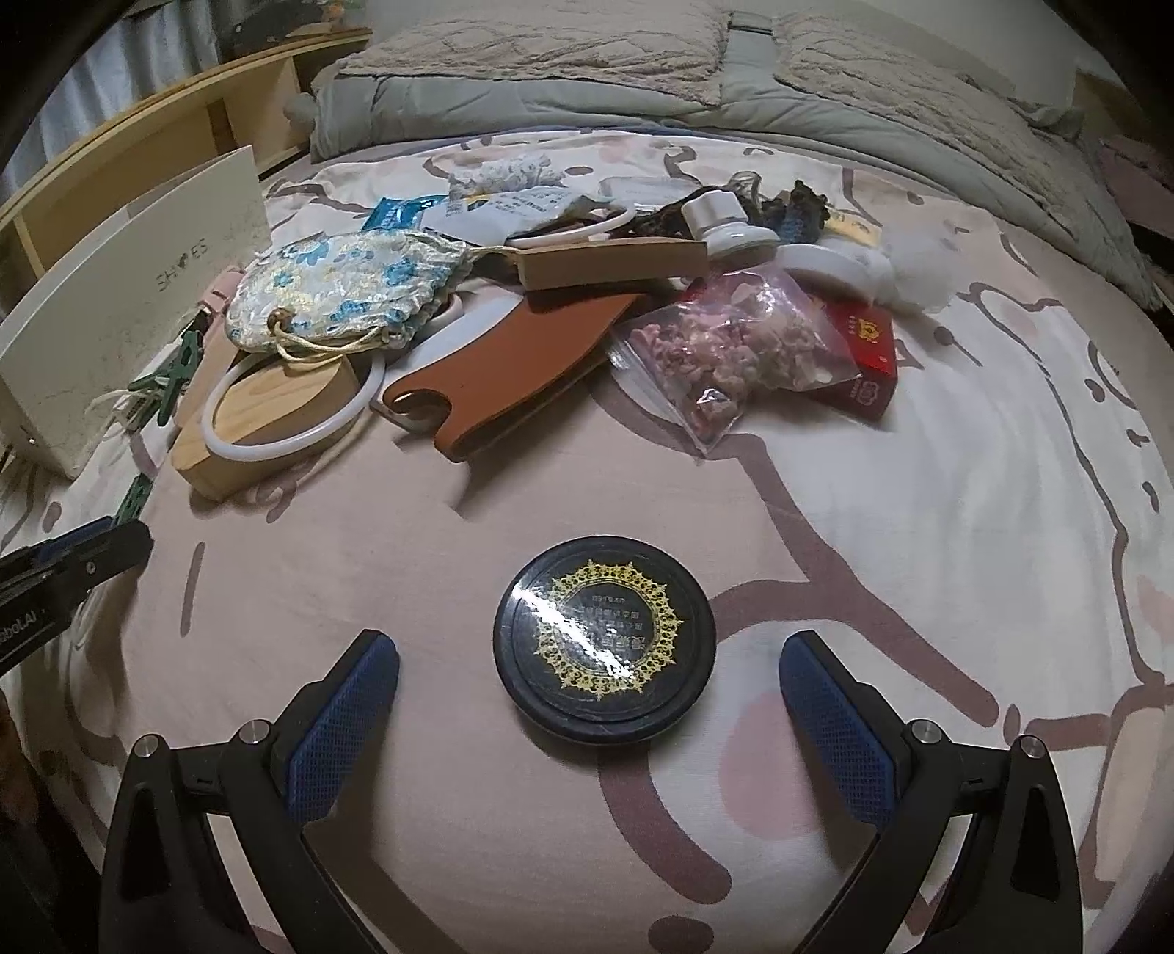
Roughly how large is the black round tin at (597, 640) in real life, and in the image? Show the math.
Actual span ≈ 4.7 cm
Edge pixels: (494, 640), (715, 640)
Span in pixels = 715 − 494 = 221 px
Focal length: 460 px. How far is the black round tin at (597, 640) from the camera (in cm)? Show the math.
Distance from the camera = focal length × actual span / span in pixels = 460 × 4.7 / 221 = 9.8 cm
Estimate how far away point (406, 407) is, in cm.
13.3
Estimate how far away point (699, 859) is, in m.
0.07
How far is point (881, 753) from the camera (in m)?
0.06
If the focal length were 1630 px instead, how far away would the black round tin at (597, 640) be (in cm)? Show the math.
Distance from the camera = focal length × actual span / span in pixels = 1630 × 4.7 / 221 = 34.7 cm
